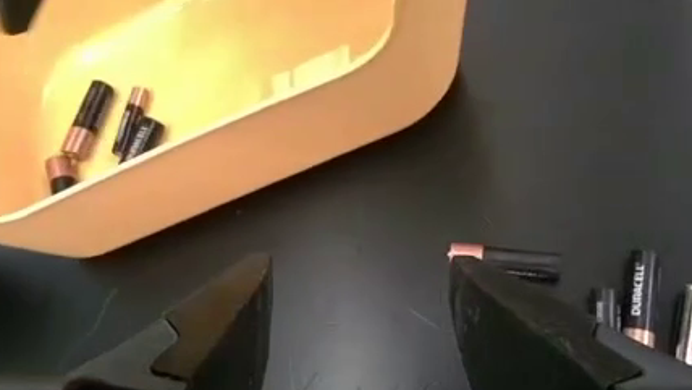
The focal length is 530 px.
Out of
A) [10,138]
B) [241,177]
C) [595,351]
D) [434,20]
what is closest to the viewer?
[595,351]

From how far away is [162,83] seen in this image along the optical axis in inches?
12.69

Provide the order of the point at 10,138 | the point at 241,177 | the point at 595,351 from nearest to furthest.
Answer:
the point at 595,351 < the point at 241,177 < the point at 10,138

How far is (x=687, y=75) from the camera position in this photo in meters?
0.243

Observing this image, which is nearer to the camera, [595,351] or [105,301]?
[595,351]

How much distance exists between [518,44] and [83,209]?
224 millimetres

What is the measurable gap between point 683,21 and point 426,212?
0.498 ft

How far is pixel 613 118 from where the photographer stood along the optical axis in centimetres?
24.4

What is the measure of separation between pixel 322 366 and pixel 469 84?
15.6 centimetres

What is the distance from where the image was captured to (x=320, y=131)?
0.742ft

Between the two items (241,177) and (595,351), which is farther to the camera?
(241,177)

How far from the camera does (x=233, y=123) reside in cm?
19.6

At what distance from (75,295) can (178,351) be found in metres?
0.260

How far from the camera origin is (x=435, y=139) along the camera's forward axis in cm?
26.3

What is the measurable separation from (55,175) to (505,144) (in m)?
0.251

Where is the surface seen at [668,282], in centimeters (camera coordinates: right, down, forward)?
(12.8, 3.5, 21.4)

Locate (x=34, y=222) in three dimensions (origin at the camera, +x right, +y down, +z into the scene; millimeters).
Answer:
(-132, 12, 213)

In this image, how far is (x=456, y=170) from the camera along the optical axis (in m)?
0.254

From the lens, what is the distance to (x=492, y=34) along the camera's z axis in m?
0.279

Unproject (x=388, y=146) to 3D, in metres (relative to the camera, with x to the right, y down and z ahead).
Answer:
(0.021, -0.025, 0.268)

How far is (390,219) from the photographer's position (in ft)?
0.831

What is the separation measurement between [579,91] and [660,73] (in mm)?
35
